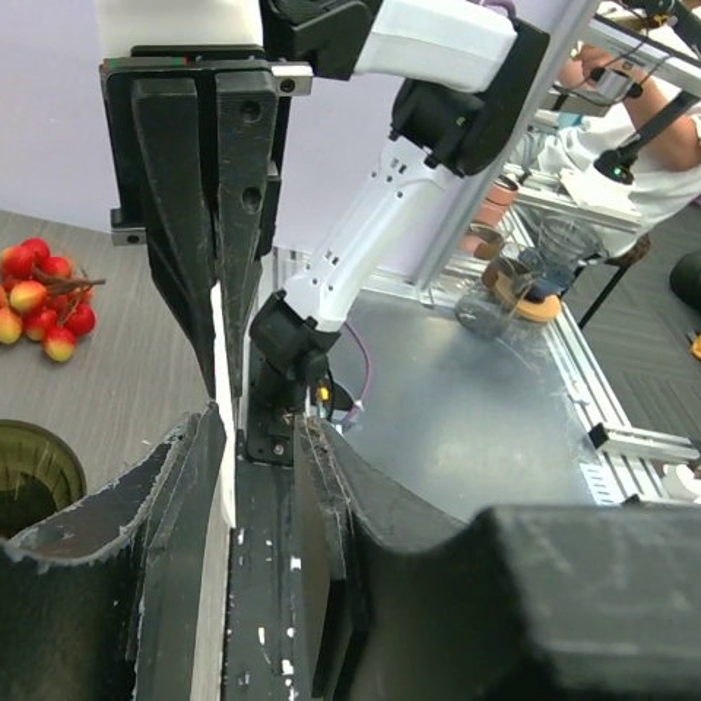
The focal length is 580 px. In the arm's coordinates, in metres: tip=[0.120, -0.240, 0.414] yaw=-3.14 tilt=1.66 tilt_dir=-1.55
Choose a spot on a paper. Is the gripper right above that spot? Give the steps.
Paper: at (222, 373)
Where the gripper would land: below the image
Error right in the image ≈ -0.001 m
Error up in the image ≈ 0.066 m
Image right, in the arm's axes = (cos(yaw), sin(yaw)) = (cos(-3.14), sin(-3.14)) = (-1.000, -0.002)
Image up, in the arm's axes = (-sin(yaw), cos(yaw)) = (0.002, -1.000)
Move = error right × image right + error up × image up = -0.001 × (-1.000, -0.002) + 0.066 × (0.002, -1.000) = (0.001, -0.066) m
New position = tip + move = (0.120, -0.240) + (0.001, -0.066) = (0.121, -0.306) m
Length of the move = √(0.001² + (-0.066)²) = 0.066 m
Lined up (within 0.02 m)? 0.066 ≥ 0.02, so no
